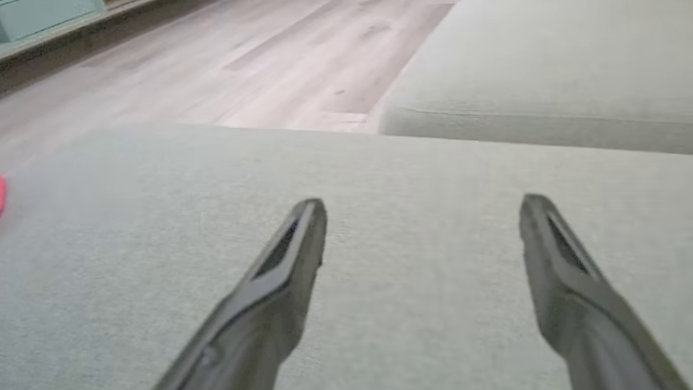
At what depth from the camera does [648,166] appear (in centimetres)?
37.1

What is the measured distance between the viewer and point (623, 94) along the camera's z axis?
21.09 inches

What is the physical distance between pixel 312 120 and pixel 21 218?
3.257 feet

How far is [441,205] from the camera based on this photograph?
36.5 centimetres

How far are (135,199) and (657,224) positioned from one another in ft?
1.396

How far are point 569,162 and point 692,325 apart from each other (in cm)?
18.3

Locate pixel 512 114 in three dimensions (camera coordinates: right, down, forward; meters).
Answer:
(0.205, -0.100, 0.573)

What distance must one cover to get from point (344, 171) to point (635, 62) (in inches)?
17.05

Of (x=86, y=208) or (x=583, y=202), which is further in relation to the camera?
(x=86, y=208)

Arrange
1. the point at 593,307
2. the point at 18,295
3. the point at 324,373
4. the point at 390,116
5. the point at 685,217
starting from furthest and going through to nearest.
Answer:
the point at 390,116, the point at 18,295, the point at 685,217, the point at 324,373, the point at 593,307

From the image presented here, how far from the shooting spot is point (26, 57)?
2.463 metres

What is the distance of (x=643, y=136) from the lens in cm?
51.1

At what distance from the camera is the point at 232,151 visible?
51.8 centimetres

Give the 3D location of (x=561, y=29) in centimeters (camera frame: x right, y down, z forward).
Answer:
(33.2, -25.6, 69.7)

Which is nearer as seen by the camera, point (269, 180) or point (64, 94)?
point (269, 180)

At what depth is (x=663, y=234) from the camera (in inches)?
11.58

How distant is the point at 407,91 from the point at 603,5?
0.433m

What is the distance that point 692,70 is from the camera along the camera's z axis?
0.548 metres

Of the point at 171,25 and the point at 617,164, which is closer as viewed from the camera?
the point at 617,164

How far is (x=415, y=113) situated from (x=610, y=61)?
0.271 m

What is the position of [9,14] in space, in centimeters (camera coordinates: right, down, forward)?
(-126.4, -68.4, 194.3)

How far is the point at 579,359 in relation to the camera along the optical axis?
75mm

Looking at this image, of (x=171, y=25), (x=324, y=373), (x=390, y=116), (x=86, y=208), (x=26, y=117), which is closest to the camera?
(x=324, y=373)
